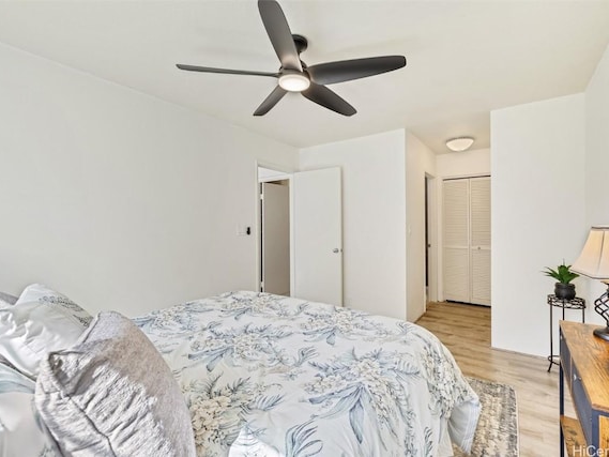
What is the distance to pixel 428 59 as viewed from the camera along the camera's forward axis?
205cm

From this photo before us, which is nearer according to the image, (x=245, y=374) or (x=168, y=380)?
(x=168, y=380)

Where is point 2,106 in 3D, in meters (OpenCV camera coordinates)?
(-1.85, -0.75, 1.98)

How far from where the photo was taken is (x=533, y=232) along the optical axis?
277 cm

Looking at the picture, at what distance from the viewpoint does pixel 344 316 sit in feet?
6.17

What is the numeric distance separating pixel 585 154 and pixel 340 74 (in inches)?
91.3

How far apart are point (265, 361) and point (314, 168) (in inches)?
128

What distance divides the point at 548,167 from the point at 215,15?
116 inches

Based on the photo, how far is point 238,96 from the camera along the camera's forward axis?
270 centimetres

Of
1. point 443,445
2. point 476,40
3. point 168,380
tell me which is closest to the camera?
point 168,380

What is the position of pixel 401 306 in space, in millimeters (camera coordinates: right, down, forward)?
(1126, 898, 3477)

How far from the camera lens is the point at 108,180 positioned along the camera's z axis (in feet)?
8.04

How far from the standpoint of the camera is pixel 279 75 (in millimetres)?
1771

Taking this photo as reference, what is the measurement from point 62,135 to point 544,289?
13.5ft

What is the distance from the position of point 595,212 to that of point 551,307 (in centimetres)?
91

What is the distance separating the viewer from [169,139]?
9.32ft

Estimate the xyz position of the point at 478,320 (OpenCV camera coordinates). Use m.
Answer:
(2.22, 1.17, 3.80)

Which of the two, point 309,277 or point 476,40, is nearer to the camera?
point 476,40

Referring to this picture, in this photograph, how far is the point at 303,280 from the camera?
13.8ft

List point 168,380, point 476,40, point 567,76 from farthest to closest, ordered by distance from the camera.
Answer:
point 567,76
point 476,40
point 168,380

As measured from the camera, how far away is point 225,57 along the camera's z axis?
209 centimetres

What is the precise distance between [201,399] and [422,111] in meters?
2.99

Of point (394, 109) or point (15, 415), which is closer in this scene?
point (15, 415)
